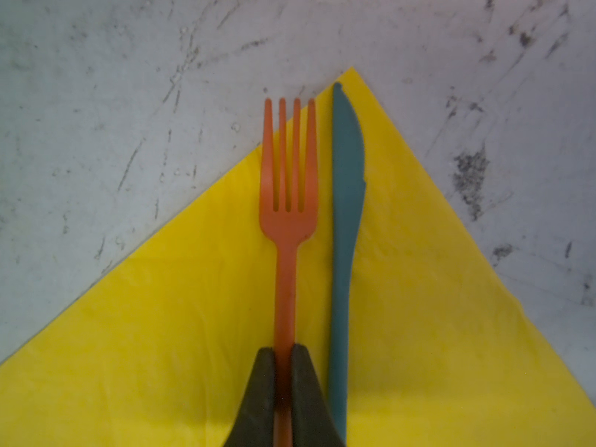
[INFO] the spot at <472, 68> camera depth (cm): 11.1
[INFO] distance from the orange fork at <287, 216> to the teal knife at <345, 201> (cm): 2.5
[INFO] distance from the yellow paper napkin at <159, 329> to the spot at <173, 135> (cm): 7.3
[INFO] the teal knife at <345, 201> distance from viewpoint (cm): 10.3
